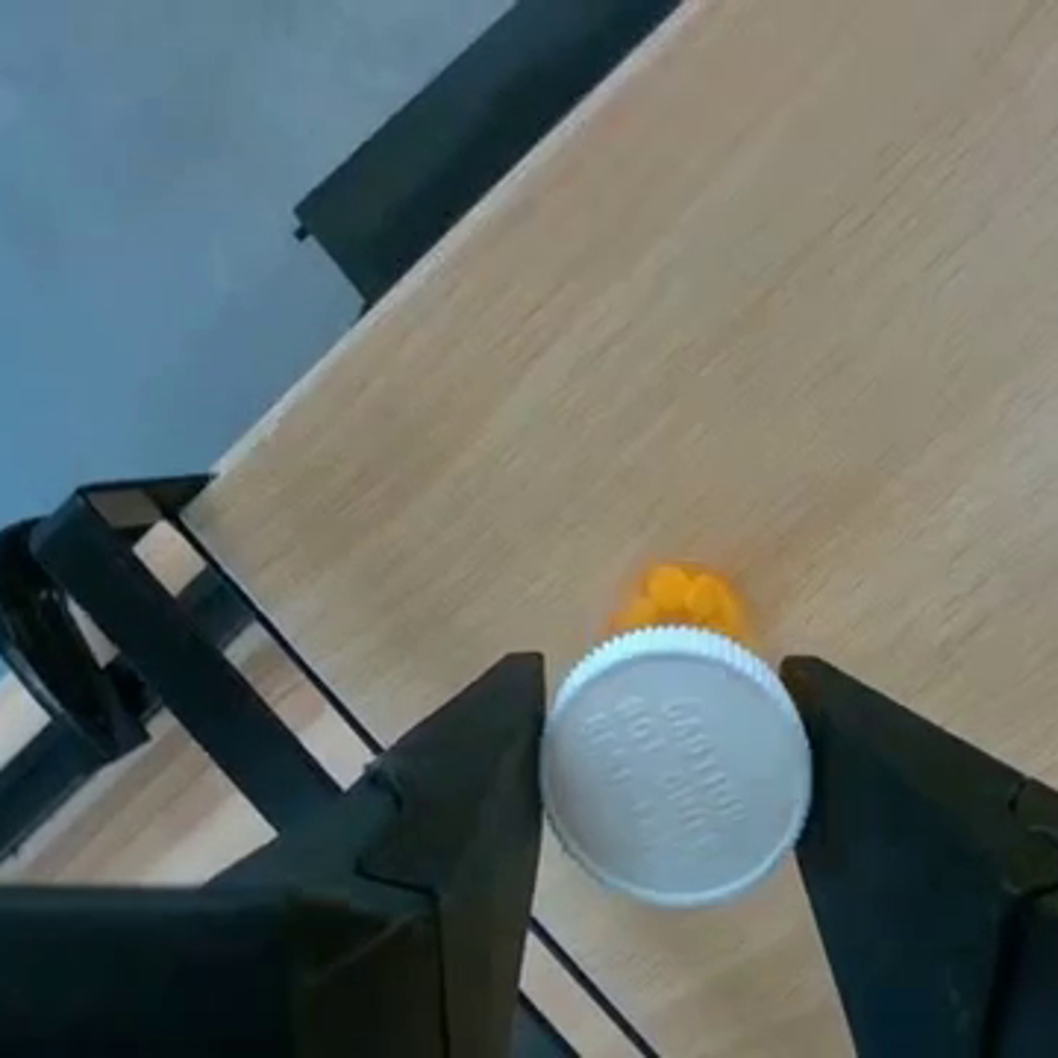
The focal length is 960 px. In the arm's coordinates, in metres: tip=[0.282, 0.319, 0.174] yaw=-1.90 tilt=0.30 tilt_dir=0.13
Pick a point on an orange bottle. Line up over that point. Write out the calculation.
Orange bottle: pixel (671, 762)
Going straight down, the gripper lands at: (679, 702)
Error right in the picture: about 0.000 m
Error up in the picture: about -0.001 m
Picture right, in the arm's axes = (cos(yaw), sin(yaw)) = (cos(-1.90), sin(-1.90)) = (-0.323, -0.946)
Picture up, in the arm's axes = (-sin(yaw), cos(yaw)) = (0.946, -0.323)
Move = error right * picture right + error up * picture up = 0.000 * (-0.323, -0.946) + (-0.001) * (0.946, -0.323) = (-0.001, 0.000) m
Target = tip + move = (0.282, 0.319) + (-0.001, 0.000) = (0.281, 0.319) m
Distance to move = sqrt((-0.001)^2 + 0.000^2) = 0.001 m
Lined up already (within 0.02 m)? 0.001 < 0.02, so yes
